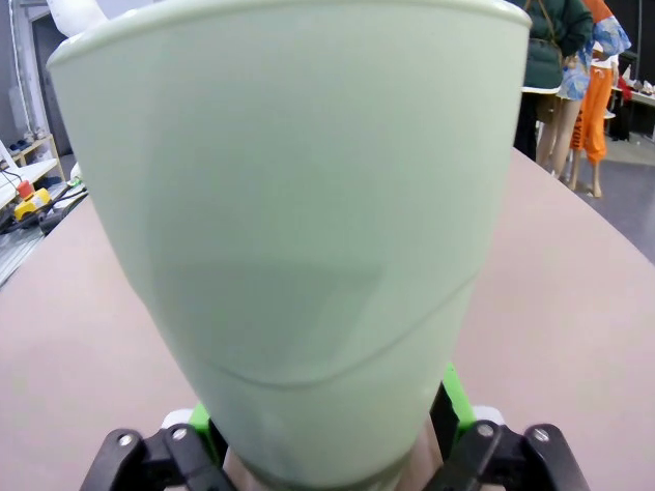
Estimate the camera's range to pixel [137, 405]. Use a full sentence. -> The camera sees pixel [137, 405] at a depth of 169 millimetres.
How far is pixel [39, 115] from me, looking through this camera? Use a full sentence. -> The scene depth at pixel [39, 115] is 3231 millimetres.
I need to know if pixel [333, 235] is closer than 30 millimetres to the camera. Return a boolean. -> false
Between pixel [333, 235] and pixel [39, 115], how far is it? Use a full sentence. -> Pixel [39, 115] and pixel [333, 235] are 4827 millimetres apart.
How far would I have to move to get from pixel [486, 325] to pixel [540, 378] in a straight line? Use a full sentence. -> Going straight from pixel [486, 325] to pixel [540, 378] covers 48 millimetres.
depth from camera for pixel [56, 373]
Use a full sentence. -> Pixel [56, 373] appears at a camera distance of 183 millimetres.
